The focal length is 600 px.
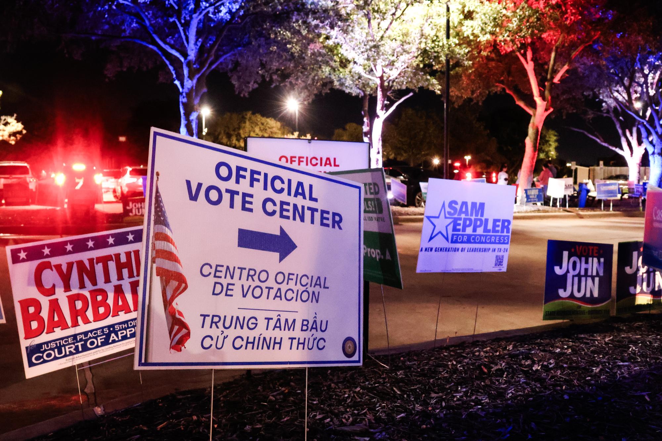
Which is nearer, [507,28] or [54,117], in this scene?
[507,28]

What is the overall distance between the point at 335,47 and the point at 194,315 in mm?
22582

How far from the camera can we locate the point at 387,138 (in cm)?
6481

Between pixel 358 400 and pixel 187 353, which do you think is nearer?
pixel 187 353

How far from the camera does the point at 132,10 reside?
837 inches

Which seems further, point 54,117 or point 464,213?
point 54,117

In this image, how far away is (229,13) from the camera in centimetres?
2162

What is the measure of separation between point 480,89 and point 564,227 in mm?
14235

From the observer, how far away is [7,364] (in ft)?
17.2

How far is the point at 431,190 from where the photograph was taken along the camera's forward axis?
523cm

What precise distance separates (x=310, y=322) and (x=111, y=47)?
2292cm

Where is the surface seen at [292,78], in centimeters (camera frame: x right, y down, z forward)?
(-160, -593, 2520)

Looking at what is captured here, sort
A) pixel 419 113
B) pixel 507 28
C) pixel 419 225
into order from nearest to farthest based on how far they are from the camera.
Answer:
pixel 419 225
pixel 507 28
pixel 419 113

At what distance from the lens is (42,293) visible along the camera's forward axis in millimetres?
4051

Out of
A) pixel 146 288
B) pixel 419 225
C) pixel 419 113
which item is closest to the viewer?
pixel 146 288

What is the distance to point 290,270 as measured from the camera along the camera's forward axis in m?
3.02

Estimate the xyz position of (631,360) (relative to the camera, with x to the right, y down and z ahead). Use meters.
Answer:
(2.43, 1.13, 4.88)

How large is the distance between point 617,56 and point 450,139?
33.3 m

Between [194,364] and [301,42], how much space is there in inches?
838

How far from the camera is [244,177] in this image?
2.86 meters

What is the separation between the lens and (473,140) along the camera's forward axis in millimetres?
66812

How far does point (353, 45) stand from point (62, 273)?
2032cm

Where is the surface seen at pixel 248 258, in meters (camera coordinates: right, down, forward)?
(-0.39, 0.18, 2.88)
